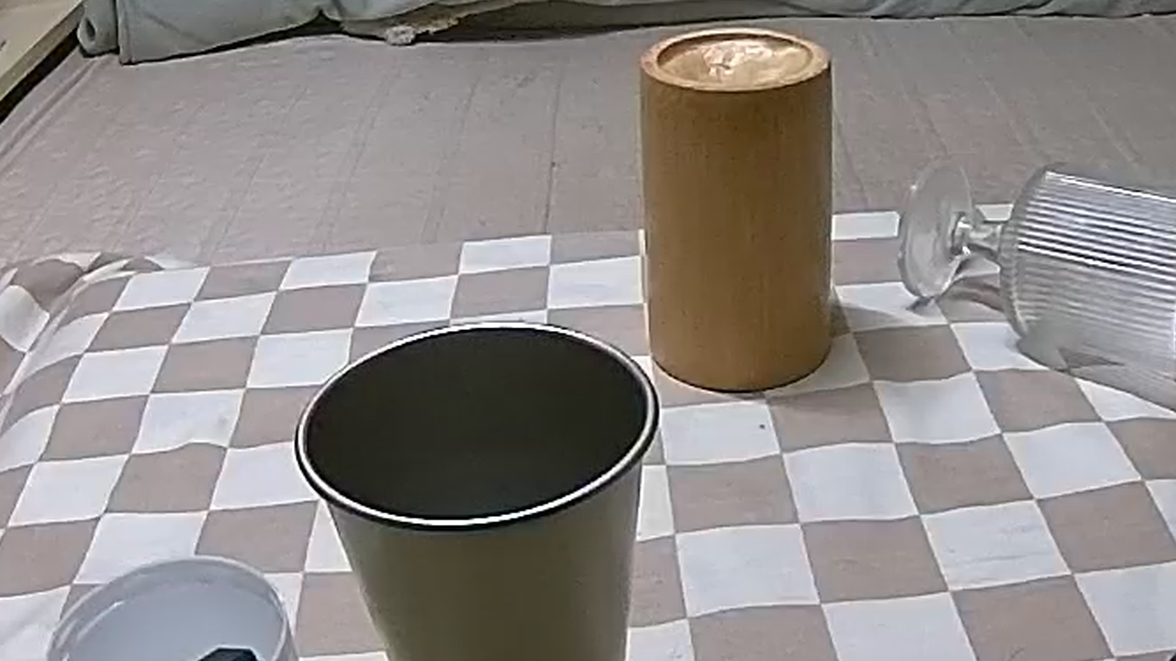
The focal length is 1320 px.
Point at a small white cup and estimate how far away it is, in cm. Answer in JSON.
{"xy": [163, 616], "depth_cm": 31.9}
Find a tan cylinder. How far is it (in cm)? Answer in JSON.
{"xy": [730, 108], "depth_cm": 43.3}
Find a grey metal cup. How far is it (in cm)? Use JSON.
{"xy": [466, 457], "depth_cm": 32.7}
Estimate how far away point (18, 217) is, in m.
0.748
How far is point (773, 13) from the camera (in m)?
1.109
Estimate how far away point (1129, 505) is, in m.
0.416
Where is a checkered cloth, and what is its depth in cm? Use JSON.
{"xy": [915, 577], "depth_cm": 39.0}
